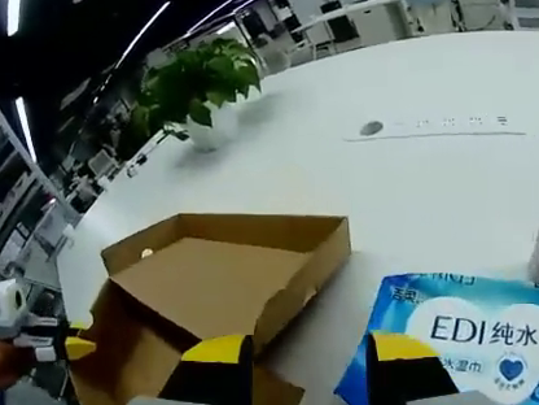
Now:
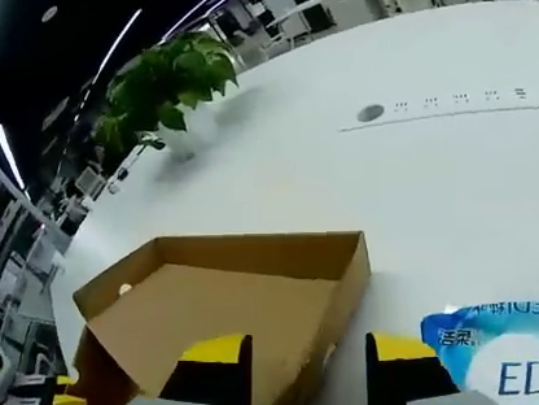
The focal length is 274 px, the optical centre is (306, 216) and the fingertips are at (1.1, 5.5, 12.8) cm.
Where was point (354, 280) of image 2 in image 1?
[335, 250]
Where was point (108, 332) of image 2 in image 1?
[130, 285]
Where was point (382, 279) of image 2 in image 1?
[360, 257]
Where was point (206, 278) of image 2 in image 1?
[221, 247]
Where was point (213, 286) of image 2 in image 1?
[226, 252]
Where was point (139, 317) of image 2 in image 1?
[159, 277]
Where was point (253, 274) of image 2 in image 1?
[258, 247]
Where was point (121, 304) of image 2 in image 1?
[142, 265]
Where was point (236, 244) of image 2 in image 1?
[250, 220]
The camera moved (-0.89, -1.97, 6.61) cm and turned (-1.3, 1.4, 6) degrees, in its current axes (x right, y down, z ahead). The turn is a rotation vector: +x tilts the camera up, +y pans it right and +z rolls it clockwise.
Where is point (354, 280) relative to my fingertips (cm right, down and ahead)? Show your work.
Match in image 1: (335, 250)
Lens distortion: small
With the camera's turn undone = (335, 250) rotated by (1.3, -1.4, -6) degrees = (331, 241)
Disparity in y = 241 − 280 = -39 px
Pixels from centre = 241 − 216 = 25 px
Depth = (focal length × move down − pixels from centre × move ahead) / disparity = (274 × (-1.97) − 25 × 6.61) / (-39) = (-539.78 − 165.25) / (-39) = -705.03 / (-39) = 18.1 cm
Right of the camera ≈ 3.3 cm
Down from the camera ≈ 4.4 cm
From the fingertips = (right, down, depth) − fingertips = (3.3, 4.4, 18.1) − (1.1, 5.5, 12.8) = (2.2, -1.1, 5.3) cm
Between the fingers? no
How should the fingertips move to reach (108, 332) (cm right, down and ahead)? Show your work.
Match in image 1: (130, 285)
Lens distortion: too large to triangulate
Depth by eye ≈ 20.0 cm
Right of the camera ≈ -19.8 cm
Down from the camera ≈ 11.6 cm
From the fingertips = (right, down, depth) − fingertips = (-19.8, 11.6, 20.0) − (1.1, 5.5, 12.8) = (-20.9, 6.1, 7.2) cm
Between the fingers? no
